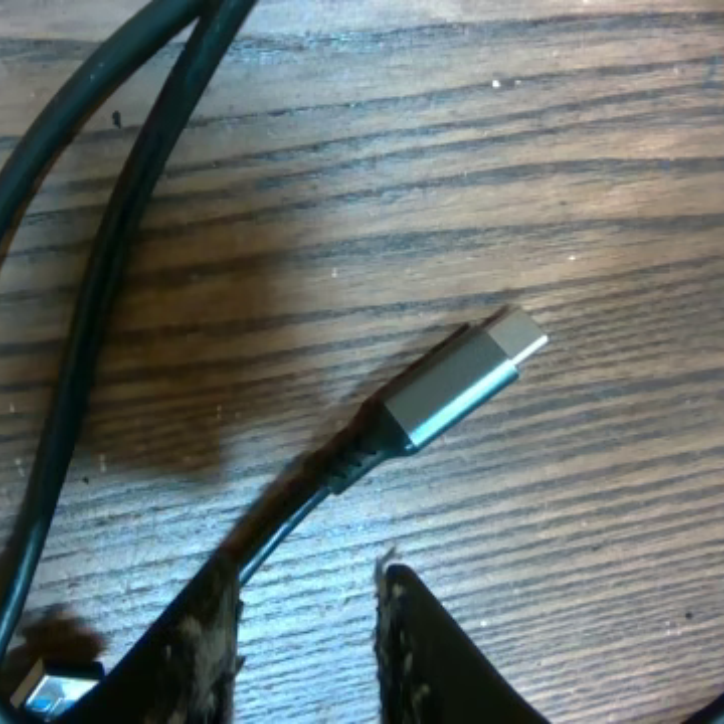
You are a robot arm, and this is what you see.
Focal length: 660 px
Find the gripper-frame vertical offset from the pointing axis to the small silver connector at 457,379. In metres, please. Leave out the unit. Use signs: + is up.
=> 0.023
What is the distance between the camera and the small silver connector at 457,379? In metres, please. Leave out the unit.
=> 0.106
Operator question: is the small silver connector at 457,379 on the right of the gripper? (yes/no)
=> Yes.
